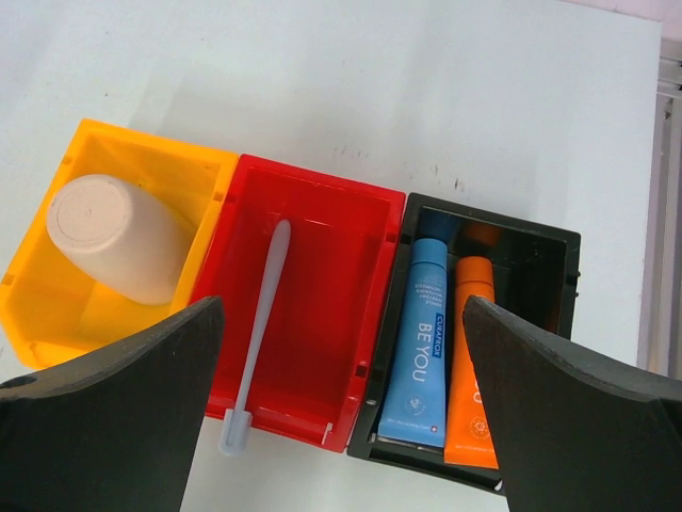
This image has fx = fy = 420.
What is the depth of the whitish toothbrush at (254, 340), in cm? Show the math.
Actual span: about 17.8 cm
Endpoints: (230, 456), (279, 223)
Apparent span = sqrt((279 - 230)^2 + (456 - 223)^2) = 238 px
Distance from the camera = focal length * actual span / apparent span = 420 * 17.8 / 238 = 31.4 cm
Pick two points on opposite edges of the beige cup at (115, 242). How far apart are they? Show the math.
Actual span: about 6.8 cm
Endpoints: (94, 279), (145, 191)
Apparent span = sqrt((145 - 94)^2 + (279 - 191)^2) = 102 px
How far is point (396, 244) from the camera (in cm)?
27.7
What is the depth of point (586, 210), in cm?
37.2
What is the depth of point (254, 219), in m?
0.329
